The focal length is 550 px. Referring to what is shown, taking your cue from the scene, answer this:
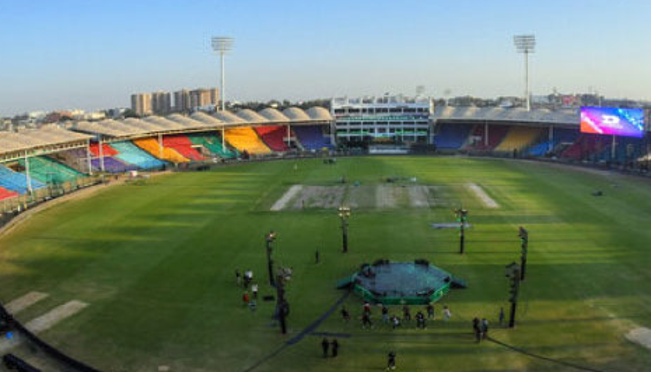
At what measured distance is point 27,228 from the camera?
158ft

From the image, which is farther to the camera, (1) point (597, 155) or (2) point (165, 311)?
(1) point (597, 155)

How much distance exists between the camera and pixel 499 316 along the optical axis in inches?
1026

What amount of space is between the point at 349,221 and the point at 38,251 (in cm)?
2247

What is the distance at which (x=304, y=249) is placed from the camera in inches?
1514

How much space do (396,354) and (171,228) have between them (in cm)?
2709

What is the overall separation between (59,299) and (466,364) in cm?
2197

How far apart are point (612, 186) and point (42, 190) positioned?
61.0m

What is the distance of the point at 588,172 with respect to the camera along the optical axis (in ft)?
223

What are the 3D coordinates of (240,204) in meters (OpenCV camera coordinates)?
(-8.02, 1.80, 54.04)

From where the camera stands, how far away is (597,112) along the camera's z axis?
2831 inches

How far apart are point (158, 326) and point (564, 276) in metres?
22.0

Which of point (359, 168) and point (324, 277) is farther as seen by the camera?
point (359, 168)

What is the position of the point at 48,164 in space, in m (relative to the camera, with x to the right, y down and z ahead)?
(-33.60, -2.68, 71.36)

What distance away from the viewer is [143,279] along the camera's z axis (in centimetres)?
3401

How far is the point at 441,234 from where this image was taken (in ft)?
133

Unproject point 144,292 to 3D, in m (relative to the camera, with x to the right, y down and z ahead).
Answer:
(-9.84, 5.89, 31.76)

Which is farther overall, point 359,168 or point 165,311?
point 359,168

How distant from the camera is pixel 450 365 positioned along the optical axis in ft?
72.8

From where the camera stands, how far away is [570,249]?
3563cm

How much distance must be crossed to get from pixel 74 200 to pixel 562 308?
1954 inches

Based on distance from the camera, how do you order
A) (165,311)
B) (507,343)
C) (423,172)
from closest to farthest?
(507,343)
(165,311)
(423,172)

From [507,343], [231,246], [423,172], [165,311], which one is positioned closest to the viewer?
[507,343]
